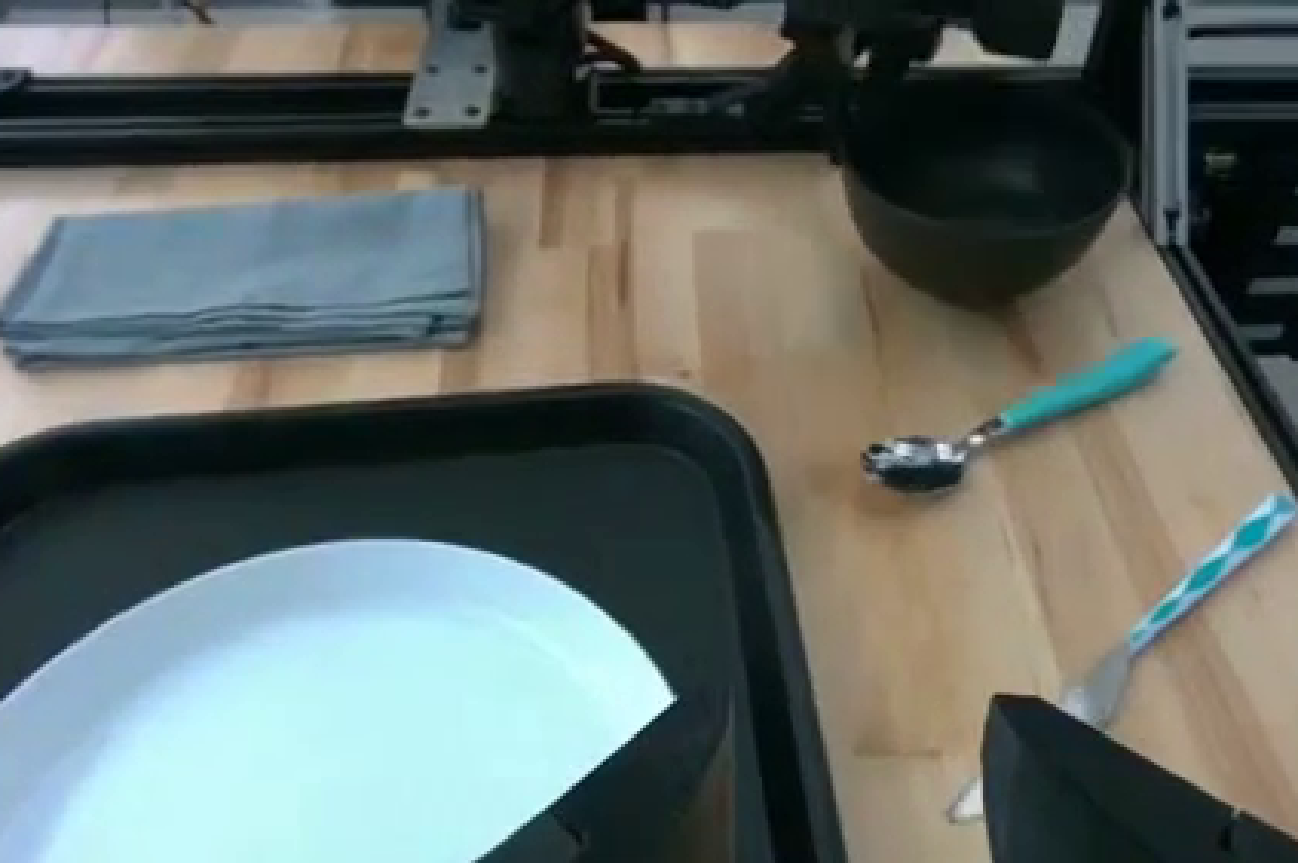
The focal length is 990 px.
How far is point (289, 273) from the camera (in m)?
0.516
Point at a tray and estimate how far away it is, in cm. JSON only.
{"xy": [595, 481], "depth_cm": 45.0}
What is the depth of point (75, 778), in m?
0.346
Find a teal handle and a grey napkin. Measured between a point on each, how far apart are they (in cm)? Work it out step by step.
Teal handle: pixel (1134, 365), depth ≈ 49.9 cm
Grey napkin: pixel (329, 273), depth ≈ 51.7 cm
Gap across the image ≈ 41.8 cm
Depth gap = 51.7 − 49.9 = 1.8 cm
Distance = √(gap across the image² + depth gap²) = √(41.8² + 1.8²) = 41.8 cm
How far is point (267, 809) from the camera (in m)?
0.347
